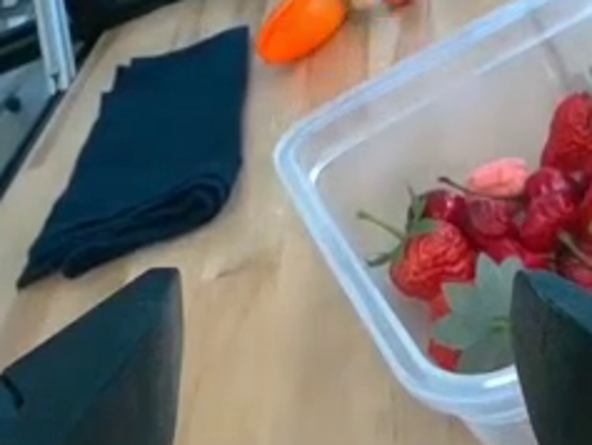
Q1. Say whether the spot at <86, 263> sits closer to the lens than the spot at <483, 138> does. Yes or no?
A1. no

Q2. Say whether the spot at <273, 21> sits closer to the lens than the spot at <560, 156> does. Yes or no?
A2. no

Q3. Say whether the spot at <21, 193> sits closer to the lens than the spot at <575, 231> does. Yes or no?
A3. no

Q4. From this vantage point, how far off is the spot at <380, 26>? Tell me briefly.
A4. Close to 54.4 cm.

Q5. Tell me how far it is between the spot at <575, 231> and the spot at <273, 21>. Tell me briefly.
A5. Around 30.7 cm, point to point.

